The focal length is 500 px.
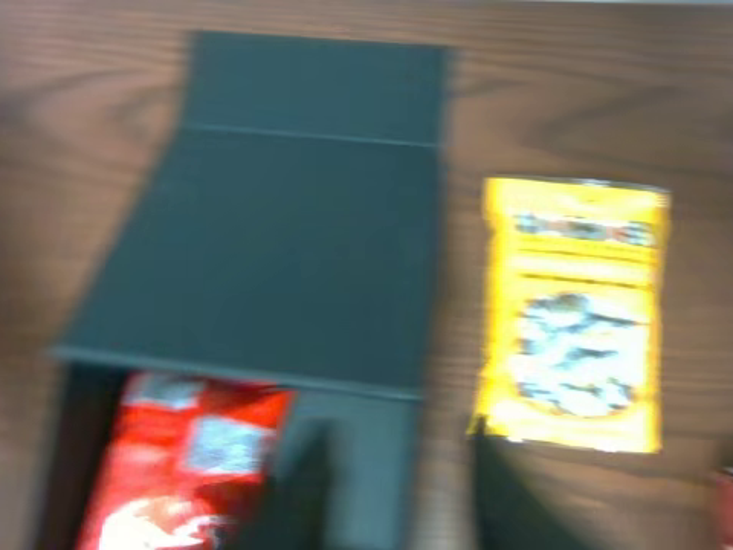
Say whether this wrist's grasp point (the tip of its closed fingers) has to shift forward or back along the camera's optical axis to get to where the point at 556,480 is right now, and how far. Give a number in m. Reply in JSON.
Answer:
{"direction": "back", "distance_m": 0.029}

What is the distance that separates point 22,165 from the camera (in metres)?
0.382

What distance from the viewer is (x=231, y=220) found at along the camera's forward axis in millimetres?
340

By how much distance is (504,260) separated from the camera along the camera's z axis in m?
0.336

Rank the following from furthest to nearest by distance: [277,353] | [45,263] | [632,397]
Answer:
[45,263], [632,397], [277,353]

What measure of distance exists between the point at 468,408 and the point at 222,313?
0.169 meters

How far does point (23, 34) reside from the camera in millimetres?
395

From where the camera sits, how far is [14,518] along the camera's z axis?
0.350m

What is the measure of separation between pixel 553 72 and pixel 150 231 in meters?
0.301

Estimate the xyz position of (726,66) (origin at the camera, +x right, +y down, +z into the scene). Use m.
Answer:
(0.257, -0.149, 0.336)

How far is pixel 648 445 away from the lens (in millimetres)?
312

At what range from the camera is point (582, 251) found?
0.331 meters

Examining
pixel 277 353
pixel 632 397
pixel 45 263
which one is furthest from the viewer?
pixel 45 263

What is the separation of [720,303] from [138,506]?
1.272 feet

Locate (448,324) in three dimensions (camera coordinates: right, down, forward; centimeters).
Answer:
(5.6, 3.4, 33.5)

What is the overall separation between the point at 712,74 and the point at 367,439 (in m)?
0.352

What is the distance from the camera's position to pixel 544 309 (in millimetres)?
329

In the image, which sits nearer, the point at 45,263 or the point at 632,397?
the point at 632,397

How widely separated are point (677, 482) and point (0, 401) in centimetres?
46.3

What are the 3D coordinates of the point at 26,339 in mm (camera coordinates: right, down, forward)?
(-242, 46, 365)

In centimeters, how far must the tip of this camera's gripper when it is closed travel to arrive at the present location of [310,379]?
17.1

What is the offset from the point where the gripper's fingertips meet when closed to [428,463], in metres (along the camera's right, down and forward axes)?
(0.036, 0.090, 0.231)

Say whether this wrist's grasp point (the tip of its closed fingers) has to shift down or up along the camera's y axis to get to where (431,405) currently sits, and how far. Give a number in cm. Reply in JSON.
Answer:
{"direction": "down", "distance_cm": 5.3}

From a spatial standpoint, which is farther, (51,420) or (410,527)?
(410,527)

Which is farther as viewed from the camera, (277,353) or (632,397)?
(632,397)

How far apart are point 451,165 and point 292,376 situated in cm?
18.5

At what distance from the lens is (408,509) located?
1.060 ft
